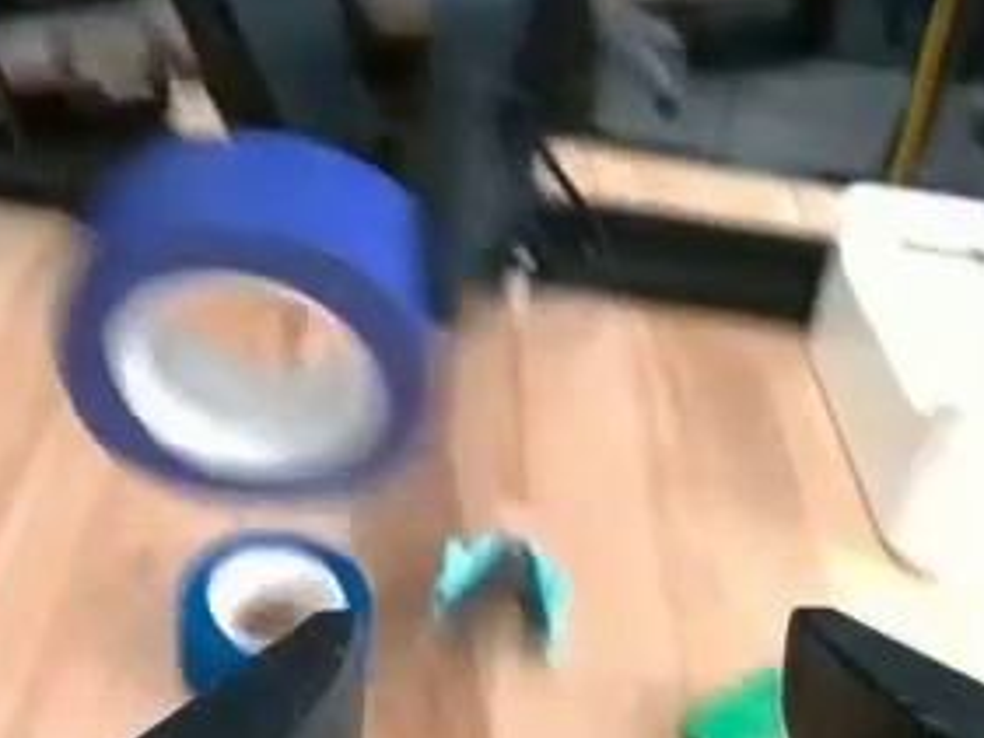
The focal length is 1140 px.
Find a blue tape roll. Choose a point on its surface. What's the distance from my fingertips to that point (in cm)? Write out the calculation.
Where the fingertips would meet: at (594, 651), depth ≈ 10.9 cm
Blue tape roll: at (264, 208), depth ≈ 15.8 cm
Ahead = object depth - fingertip depth = 15.8 - 10.9 = 4.9 cm
Right of the fingertips ≈ -4.1 cm
Down from the fingertips ≈ -5.3 cm
Distance = √(ahead² + right² + down²) = √(4.9² + (-4.1)² + (-5.3)²) = 8.3 cm
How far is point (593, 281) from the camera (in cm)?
59.1
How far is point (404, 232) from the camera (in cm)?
17.1
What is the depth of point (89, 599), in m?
0.378
